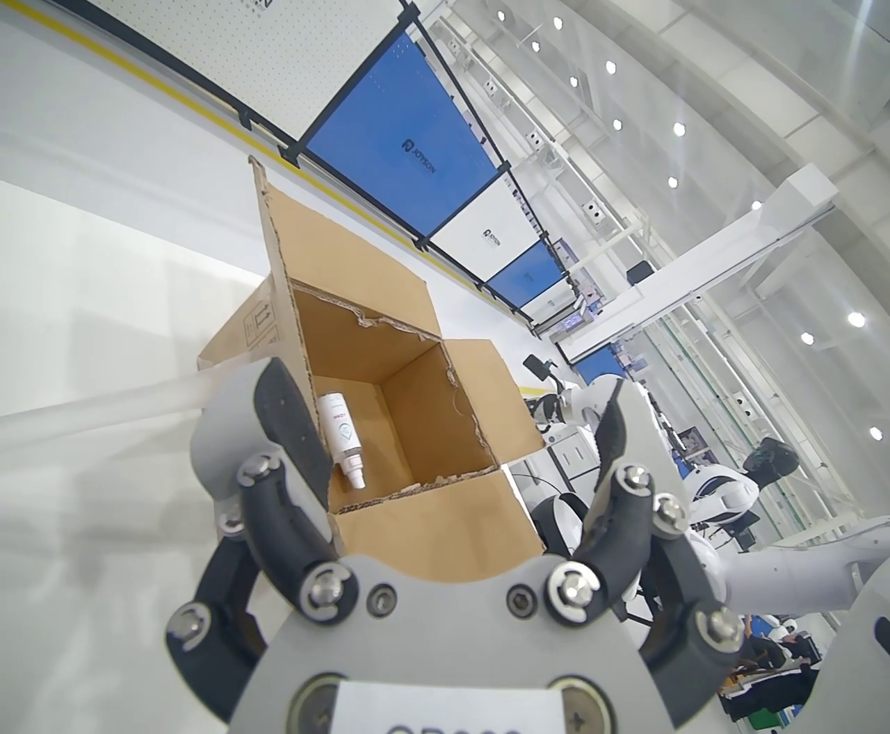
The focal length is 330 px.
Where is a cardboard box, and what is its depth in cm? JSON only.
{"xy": [437, 409], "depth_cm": 54.4}
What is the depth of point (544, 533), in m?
1.851
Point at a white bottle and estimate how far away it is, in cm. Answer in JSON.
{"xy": [338, 427], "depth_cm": 45.2}
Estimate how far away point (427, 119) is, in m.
2.251
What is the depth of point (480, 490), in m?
0.399
